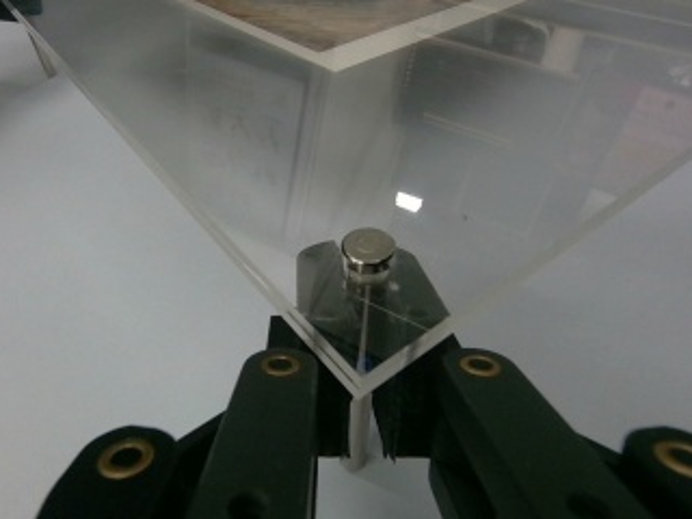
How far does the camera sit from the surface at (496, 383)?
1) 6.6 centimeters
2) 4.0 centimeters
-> 1
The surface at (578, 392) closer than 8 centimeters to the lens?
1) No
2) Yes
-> 1
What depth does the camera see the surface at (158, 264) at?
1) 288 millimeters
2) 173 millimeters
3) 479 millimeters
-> 2
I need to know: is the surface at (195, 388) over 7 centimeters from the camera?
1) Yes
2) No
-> 1
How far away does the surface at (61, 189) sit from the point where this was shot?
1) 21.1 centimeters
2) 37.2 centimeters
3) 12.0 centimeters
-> 1
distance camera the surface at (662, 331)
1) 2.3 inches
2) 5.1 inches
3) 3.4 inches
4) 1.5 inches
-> 2
